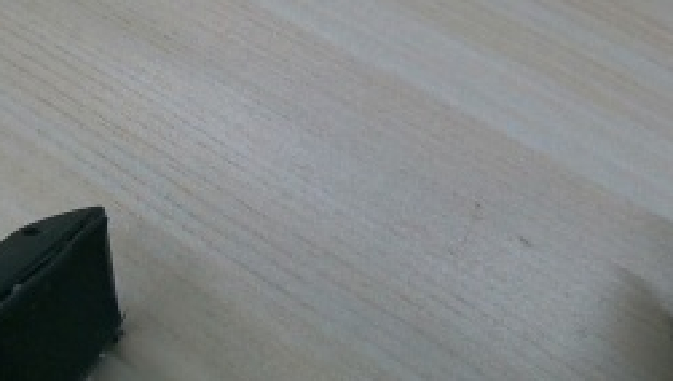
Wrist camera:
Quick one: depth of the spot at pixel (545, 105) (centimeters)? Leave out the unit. 12.5
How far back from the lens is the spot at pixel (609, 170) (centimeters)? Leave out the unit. 11.8
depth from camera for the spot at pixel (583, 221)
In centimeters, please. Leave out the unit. 11.3
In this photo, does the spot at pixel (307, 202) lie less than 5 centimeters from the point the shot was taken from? No
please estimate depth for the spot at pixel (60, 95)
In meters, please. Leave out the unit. 0.131
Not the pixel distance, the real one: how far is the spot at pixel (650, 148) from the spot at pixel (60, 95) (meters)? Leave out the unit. 0.128
